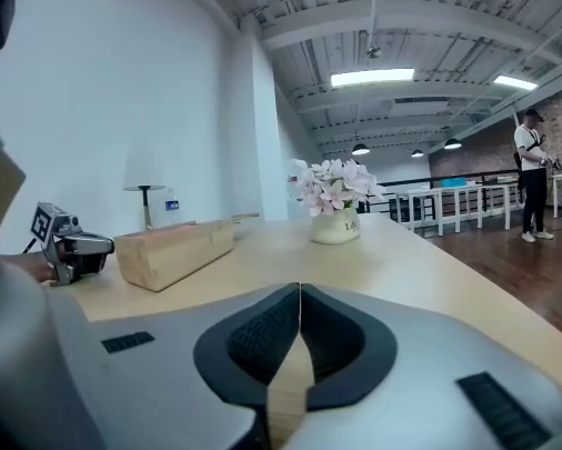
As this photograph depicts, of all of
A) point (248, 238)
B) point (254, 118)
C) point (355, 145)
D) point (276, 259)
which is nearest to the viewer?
point (276, 259)

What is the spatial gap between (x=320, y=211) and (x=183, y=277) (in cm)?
27.2

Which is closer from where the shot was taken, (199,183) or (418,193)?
(199,183)

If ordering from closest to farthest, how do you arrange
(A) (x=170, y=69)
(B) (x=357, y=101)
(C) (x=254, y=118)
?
(A) (x=170, y=69), (C) (x=254, y=118), (B) (x=357, y=101)

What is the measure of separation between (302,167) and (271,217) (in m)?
0.741

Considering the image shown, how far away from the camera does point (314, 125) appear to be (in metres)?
3.656

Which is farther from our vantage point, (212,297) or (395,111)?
(395,111)

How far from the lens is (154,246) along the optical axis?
0.218 m

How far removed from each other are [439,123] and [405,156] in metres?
1.173

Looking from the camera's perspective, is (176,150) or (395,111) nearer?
(176,150)

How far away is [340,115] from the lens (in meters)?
3.131

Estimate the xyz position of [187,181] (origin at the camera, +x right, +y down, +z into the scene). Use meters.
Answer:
(-0.543, -0.233, 0.896)

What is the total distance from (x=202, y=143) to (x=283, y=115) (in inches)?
73.01

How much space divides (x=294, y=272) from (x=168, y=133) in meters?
0.967

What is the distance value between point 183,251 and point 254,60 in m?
1.625

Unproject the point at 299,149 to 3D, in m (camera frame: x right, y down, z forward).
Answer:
(0.324, -1.422, 2.938)

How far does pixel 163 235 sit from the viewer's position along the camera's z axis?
233 millimetres

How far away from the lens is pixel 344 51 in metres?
1.398

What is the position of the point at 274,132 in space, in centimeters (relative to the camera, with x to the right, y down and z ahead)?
(-7.6, -86.7, 144.5)

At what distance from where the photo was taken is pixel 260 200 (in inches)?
47.91

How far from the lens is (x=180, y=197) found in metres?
0.862

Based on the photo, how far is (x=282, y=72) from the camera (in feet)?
6.210

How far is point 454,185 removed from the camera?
5.603ft
